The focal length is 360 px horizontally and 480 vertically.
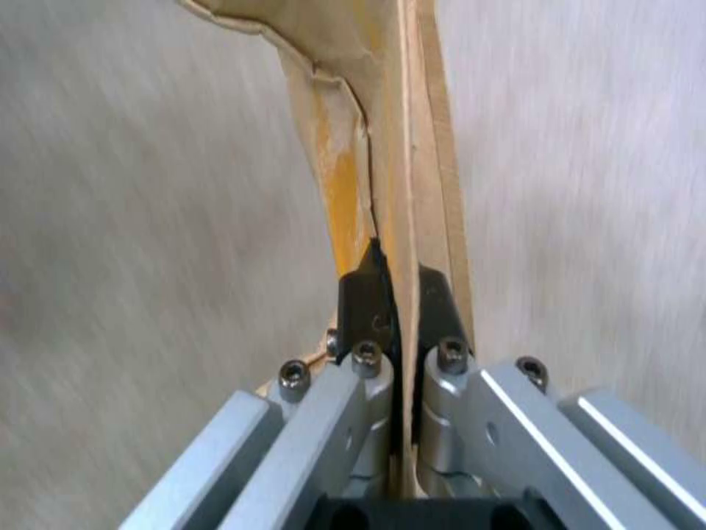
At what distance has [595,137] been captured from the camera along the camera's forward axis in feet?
1.435

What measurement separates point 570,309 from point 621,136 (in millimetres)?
209

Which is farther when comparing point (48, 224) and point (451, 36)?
point (451, 36)

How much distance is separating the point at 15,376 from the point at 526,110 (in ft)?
1.866

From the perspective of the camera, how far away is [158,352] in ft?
1.042

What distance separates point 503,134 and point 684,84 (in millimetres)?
271

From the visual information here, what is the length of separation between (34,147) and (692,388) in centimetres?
68.4

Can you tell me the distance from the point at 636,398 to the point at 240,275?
383mm

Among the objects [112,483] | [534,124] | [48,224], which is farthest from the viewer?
[534,124]

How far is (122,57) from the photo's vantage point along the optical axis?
43.2 centimetres

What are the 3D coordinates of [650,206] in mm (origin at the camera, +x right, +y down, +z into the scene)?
(339, -46, 405)

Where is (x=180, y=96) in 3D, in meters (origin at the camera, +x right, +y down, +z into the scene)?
(-0.206, -0.147, 0.423)

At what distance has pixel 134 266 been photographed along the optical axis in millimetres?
345

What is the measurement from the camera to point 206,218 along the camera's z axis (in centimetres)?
36.8

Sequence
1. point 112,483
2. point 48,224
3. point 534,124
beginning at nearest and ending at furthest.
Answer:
point 112,483 < point 48,224 < point 534,124

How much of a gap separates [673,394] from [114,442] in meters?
0.497

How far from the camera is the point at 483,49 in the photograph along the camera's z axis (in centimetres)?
48.1

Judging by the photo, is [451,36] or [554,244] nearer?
[554,244]

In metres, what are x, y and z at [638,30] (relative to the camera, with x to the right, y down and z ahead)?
(0.409, -0.247, 0.511)

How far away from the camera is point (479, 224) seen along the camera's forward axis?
385mm

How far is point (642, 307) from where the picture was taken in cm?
36.0

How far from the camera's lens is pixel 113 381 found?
30.7 centimetres

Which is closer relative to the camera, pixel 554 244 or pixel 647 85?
pixel 554 244
